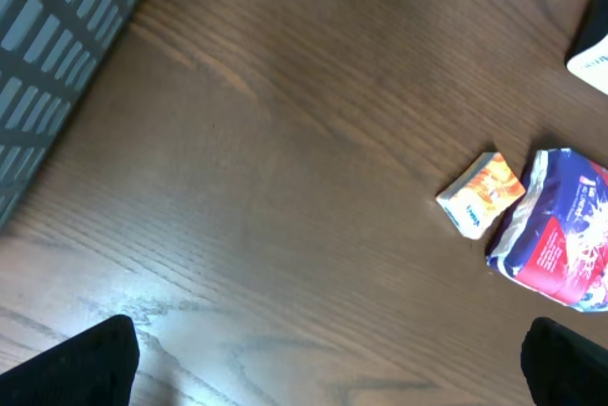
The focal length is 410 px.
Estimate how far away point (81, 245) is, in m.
0.34
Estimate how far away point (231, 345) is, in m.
0.37
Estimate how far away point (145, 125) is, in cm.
34.5
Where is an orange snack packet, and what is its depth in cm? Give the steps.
Position in the image: (487, 189)
Edge pixels: (453, 221), (509, 169)
Apparent size = √((509 − 453)² + (221 − 169)²) = 76 px
Real size ≈ 7.3 cm
Depth = focal length × real size ÷ apparent size = 410 × 7.3 ÷ 76 = 39.4 cm
